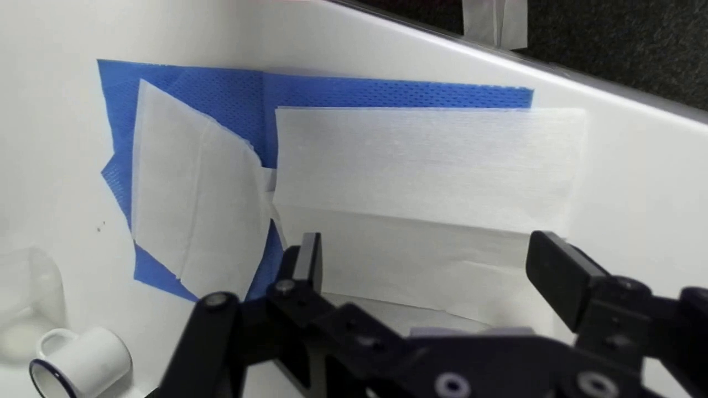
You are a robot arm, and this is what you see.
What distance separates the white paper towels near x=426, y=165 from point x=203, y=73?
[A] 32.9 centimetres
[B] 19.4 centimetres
B
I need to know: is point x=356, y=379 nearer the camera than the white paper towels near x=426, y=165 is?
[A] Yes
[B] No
A
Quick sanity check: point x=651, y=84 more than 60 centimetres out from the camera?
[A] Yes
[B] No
A
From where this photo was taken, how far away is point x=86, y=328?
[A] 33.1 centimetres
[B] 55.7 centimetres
B
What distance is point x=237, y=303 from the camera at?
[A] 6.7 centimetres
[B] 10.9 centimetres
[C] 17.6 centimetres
B
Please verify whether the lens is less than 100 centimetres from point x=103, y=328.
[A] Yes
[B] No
A
